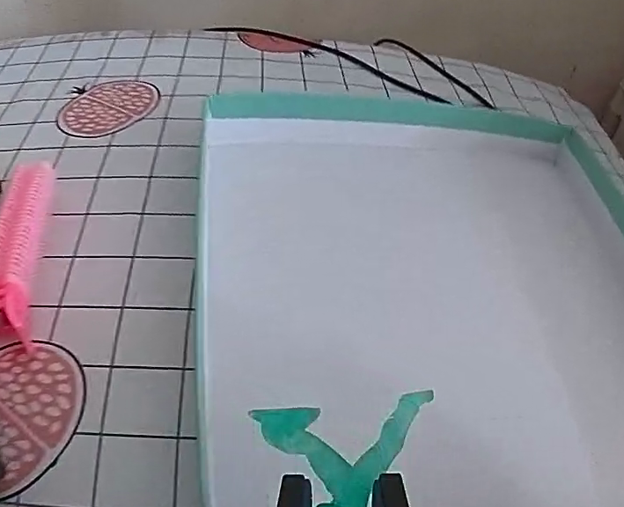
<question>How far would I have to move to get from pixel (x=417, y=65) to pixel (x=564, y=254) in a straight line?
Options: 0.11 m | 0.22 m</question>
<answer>0.22 m</answer>
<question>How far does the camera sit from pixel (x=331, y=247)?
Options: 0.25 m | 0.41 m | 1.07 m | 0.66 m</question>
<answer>0.25 m</answer>
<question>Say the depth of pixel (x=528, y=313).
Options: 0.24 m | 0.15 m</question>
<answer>0.24 m</answer>
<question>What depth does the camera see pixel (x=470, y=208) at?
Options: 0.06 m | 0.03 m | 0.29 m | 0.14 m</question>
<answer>0.29 m</answer>
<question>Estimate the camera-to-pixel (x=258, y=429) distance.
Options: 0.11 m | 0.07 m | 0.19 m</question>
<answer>0.19 m</answer>
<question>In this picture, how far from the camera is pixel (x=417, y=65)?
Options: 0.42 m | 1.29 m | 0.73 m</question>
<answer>0.42 m</answer>
